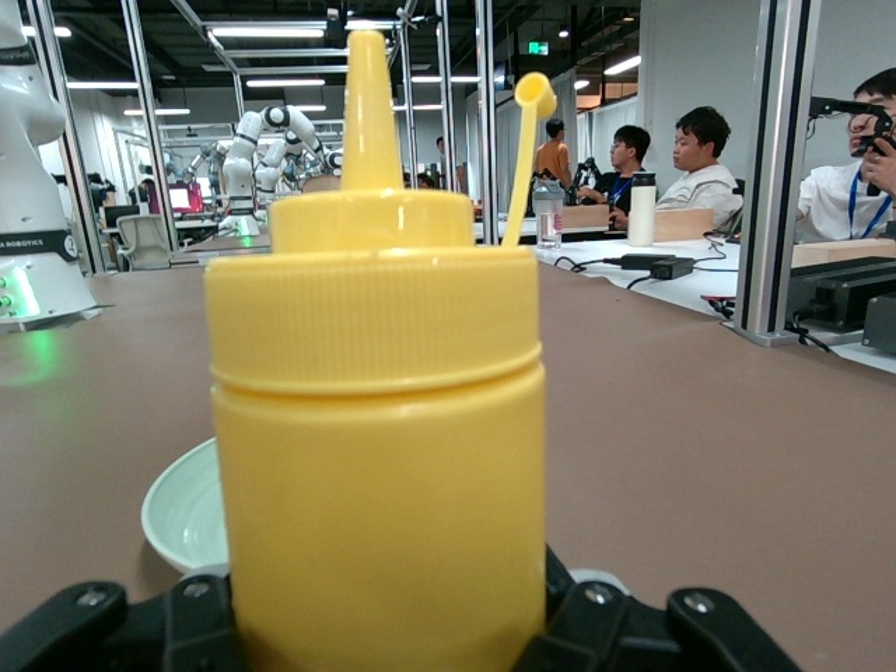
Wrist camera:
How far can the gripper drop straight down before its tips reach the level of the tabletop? 7.9 centimeters
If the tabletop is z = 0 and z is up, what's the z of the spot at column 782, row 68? 28.3 centimeters
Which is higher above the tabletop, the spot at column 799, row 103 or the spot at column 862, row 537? the spot at column 799, row 103
